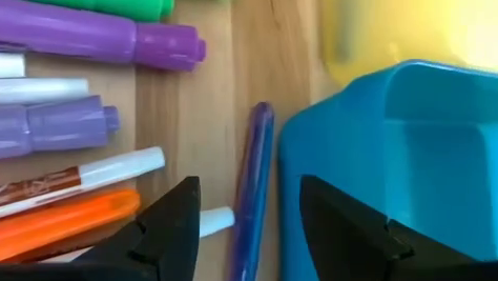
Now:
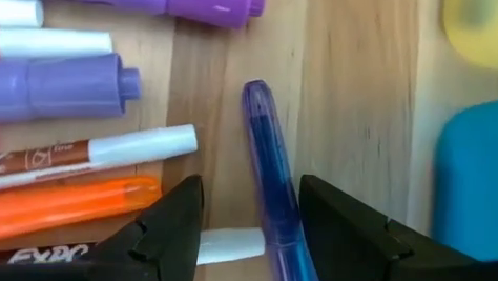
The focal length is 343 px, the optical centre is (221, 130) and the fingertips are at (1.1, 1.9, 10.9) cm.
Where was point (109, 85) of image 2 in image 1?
[98, 120]
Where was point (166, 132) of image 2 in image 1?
[140, 153]
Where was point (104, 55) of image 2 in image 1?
[89, 96]
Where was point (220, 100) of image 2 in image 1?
[176, 126]
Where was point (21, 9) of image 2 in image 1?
[12, 64]
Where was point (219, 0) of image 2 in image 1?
[174, 52]
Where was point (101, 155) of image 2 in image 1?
[90, 177]
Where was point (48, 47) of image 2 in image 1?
[38, 93]
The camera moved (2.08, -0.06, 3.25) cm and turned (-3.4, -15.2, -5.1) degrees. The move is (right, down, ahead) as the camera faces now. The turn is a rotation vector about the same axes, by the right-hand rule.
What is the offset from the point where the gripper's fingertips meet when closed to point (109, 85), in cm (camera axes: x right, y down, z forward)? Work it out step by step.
Match in image 1: (98, 120)
Lens distortion: small
Corrected for the turn = (98, 120) rotated by (3.4, 15.2, 5.1) degrees = (196, 94)
Shift in x = 196 - 109 = 87 px
Pixels from centre = 196 - 221 = -25 px
Depth = (focal length × move right - pixels from centre × move ahead) / shift = (343 × 2.08 - (-25) × 3.25) / 87 = (713.44 - (-81.25)) / 87 = 794.69 / 87 = 9.1 cm
Right of the camera = (x - centre x) × depth / focal length = (109 - 221) × 9.1 / 343 = -3.0 cm
Down from the camera = (y - centre y) × depth / focal length = (85 - 130) × 9.1 / 343 = -1.2 cm
Offset = (right, down, depth) - fingertips = (-3.0, -1.2, 9.1) - (1.1, 1.9, 10.9) = (-4.1, -3.1, -1.8) cm
Is that point where the fingertips would close? no
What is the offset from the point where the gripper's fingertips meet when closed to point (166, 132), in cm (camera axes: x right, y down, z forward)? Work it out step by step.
Match in image 1: (140, 153)
Lens distortion: small
Corrected for the turn = (140, 153) rotated by (3.4, 15.2, 5.1) degrees = (232, 129)
Shift in x = 232 - 166 = 66 px
Pixels from centre = 232 - 221 = 11 px
Depth = (focal length × move right - pixels from centre × move ahead) / shift = (343 × 2.08 - 11 × 3.25) / 66 = (713.44 - 35.75) / 66 = 677.69 / 66 = 10.3 cm
Right of the camera = (x - centre x) × depth / focal length = (166 - 221) × 10.3 / 343 = -1.7 cm
Down from the camera = (y - centre y) × depth / focal length = (132 - 130) × 10.3 / 343 = 0.1 cm
Offset = (right, down, depth) - fingertips = (-1.7, 0.1, 10.3) - (1.1, 1.9, 10.9) = (-2.8, -1.8, -0.6) cm
Is that point where the fingertips would close? no
